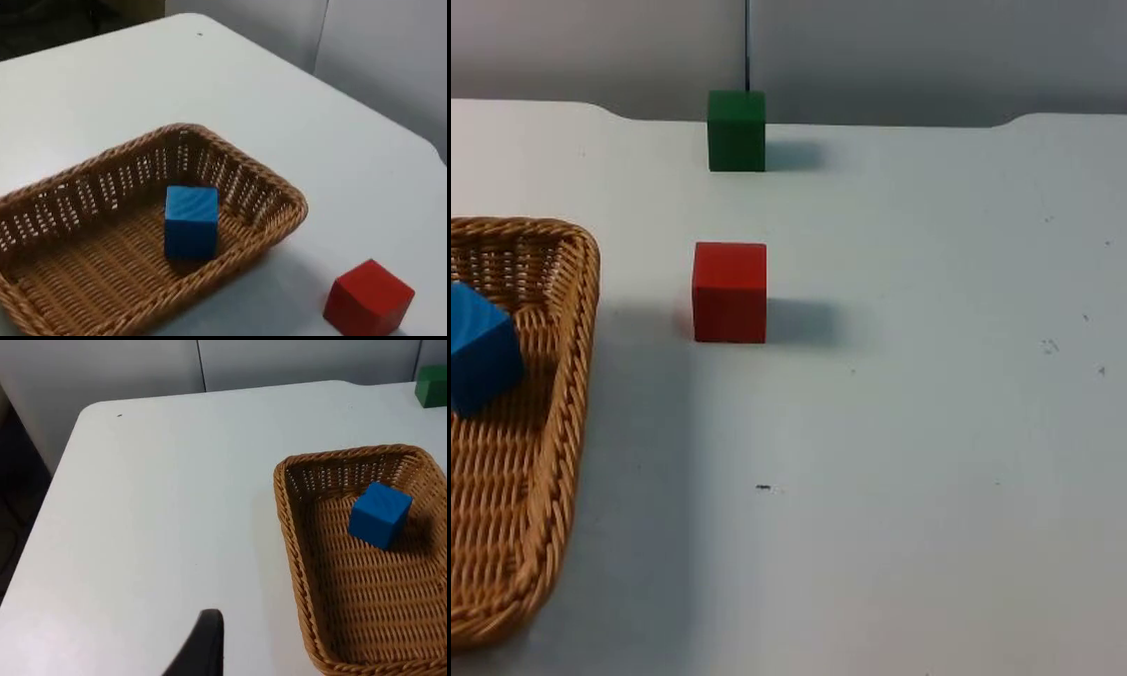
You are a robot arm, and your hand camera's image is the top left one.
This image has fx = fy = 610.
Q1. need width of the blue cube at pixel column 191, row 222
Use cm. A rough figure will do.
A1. 5 cm.

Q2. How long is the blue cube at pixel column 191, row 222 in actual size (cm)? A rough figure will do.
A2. 7 cm.

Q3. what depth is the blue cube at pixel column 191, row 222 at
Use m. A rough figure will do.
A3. 0.57 m.

